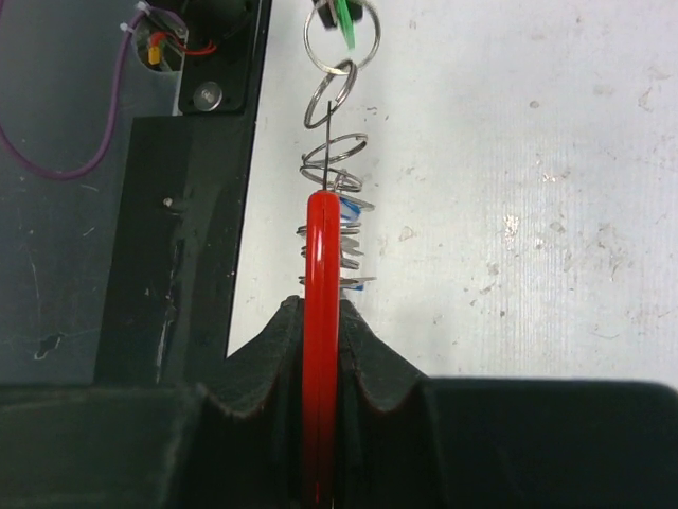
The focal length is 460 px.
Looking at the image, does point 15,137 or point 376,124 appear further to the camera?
point 15,137

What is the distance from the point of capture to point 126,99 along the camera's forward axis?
0.467 meters

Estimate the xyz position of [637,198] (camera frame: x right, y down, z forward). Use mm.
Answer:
(217, -40, 338)

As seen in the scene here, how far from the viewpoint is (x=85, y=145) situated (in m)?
0.471

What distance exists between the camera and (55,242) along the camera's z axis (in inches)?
18.19

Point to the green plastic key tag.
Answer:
(343, 21)

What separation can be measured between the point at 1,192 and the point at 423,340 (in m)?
0.476

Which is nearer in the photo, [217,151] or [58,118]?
[217,151]

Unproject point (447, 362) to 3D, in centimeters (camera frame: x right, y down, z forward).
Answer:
(8.3, 8.2, 35.3)

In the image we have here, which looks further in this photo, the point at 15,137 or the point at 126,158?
the point at 15,137

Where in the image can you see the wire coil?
(334, 159)

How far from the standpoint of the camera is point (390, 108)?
39.6 centimetres

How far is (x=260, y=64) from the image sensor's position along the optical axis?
0.435m

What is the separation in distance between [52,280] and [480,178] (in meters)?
0.421

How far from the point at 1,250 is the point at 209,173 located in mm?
255

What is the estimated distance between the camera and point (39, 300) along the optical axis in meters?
0.456

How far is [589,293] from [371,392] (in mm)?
315

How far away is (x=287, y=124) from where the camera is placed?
41.8cm

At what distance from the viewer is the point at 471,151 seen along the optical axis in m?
0.373
